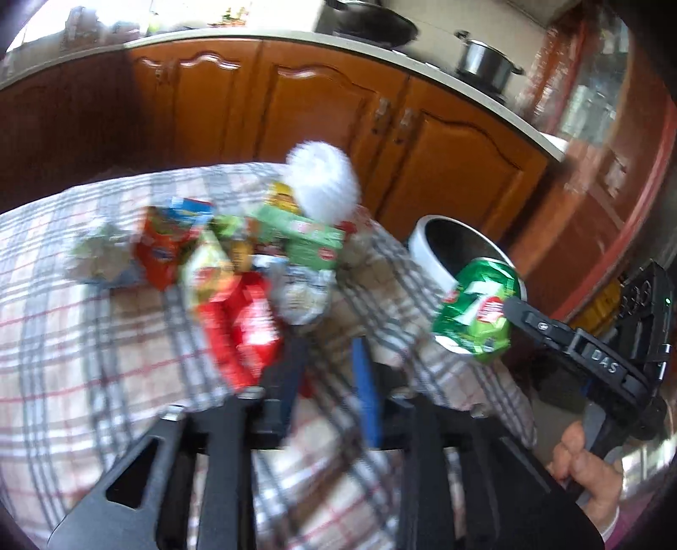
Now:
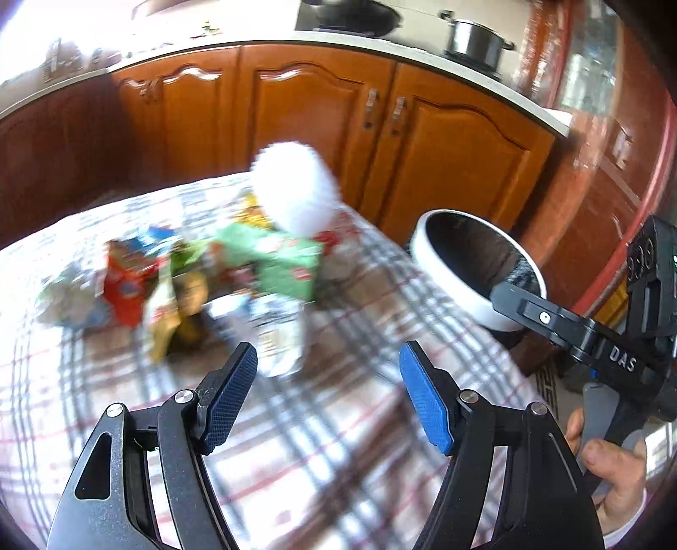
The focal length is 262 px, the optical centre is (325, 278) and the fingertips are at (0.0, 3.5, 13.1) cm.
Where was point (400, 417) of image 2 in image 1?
[403, 380]
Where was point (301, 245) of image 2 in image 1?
[326, 230]
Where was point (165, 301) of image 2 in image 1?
[213, 263]
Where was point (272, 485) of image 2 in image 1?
[297, 432]
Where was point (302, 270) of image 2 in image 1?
[326, 251]
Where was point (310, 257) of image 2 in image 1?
[336, 240]
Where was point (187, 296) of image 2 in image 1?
[237, 260]
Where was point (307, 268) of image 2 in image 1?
[332, 249]
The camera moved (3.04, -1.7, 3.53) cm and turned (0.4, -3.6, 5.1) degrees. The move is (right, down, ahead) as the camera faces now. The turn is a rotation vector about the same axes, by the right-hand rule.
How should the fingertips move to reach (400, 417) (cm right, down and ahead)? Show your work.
In image 1: (403, 380)
Lens distortion: too large to triangulate
Depth ≈ 15.7 cm
Right of the camera ≈ 5.1 cm
Down from the camera ≈ 9.6 cm
Offset = (right, down, depth) - fingertips = (5.1, 9.6, 15.7) - (0.0, 3.5, 13.1) = (5.1, 6.1, 2.6) cm
Would the fingertips close on that exact spot? no
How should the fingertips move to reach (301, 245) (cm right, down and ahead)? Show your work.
In image 1: (326, 230)
Lens distortion: small
With the camera's turn undone = (326, 230) rotated by (-0.4, 3.6, -5.1) degrees = (338, 231)
Shift in x = 338 - 301 = 37 px
Pixels from centre = 338 - 325 = 13 px
Depth = (focal length * move right - pixels from centre * move ahead) / shift = (262 * 3.04 - 13 * 3.53) / 37 = (796.48 - 45.89) / 37 = 750.59 / 37 = 20.3 cm
Right of the camera = (x - centre x) * depth / focal length = (301 - 325) * 20.3 / 262 = -1.9 cm
Down from the camera = (y - centre y) * depth / focal length = (245 - 278) * 20.3 / 262 = -2.6 cm
Offset = (right, down, depth) - fingertips = (-1.9, -2.6, 20.3) - (0.0, 3.5, 13.1) = (-1.9, -6.1, 7.2) cm
Would the fingertips close on that exact spot? no
